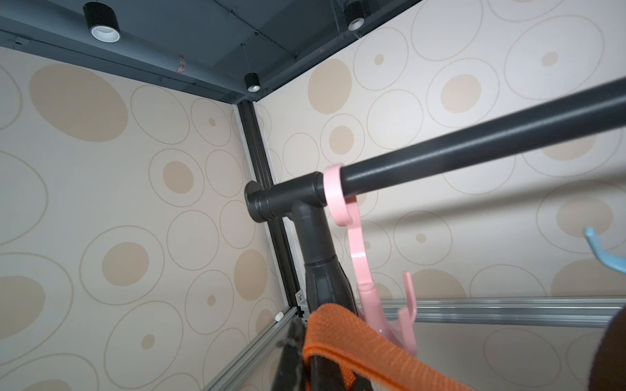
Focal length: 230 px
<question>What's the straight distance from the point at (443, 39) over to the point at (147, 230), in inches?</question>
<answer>The point at (147, 230) lies at a distance from the point at (443, 39) of about 22.3 inches.</answer>
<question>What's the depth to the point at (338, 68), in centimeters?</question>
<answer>The point at (338, 68) lies at roughly 49.0 centimeters from the camera.</answer>
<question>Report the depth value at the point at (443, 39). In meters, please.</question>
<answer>Relative to the camera, the point at (443, 39) sits at a depth of 0.402 meters.</answer>
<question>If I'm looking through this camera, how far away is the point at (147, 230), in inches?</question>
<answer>The point at (147, 230) has a depth from the camera of 14.1 inches.</answer>
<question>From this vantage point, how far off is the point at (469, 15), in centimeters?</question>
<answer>The range from the camera to the point at (469, 15) is 38.1 centimeters.</answer>
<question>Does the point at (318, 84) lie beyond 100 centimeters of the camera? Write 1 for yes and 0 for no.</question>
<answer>0</answer>
